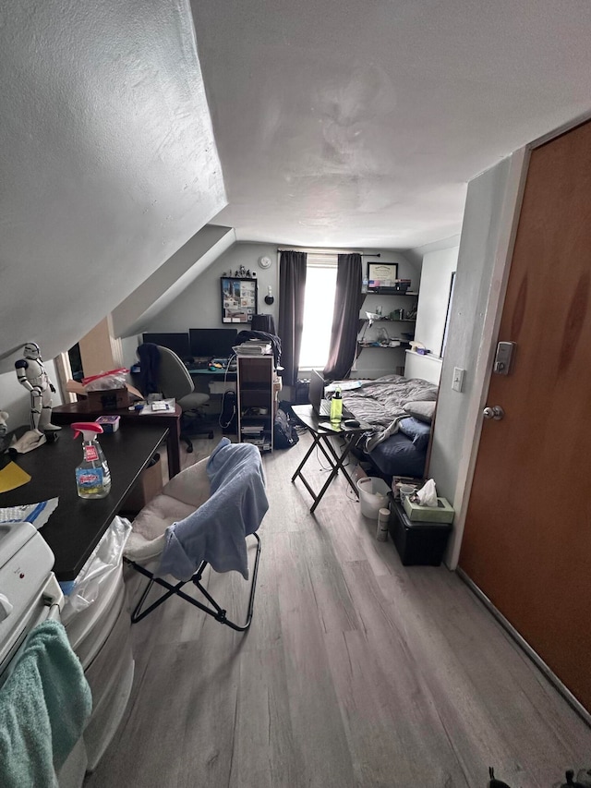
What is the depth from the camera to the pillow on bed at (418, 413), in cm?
248.2
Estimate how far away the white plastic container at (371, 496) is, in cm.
225.8
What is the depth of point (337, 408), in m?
2.354
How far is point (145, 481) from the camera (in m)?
2.082
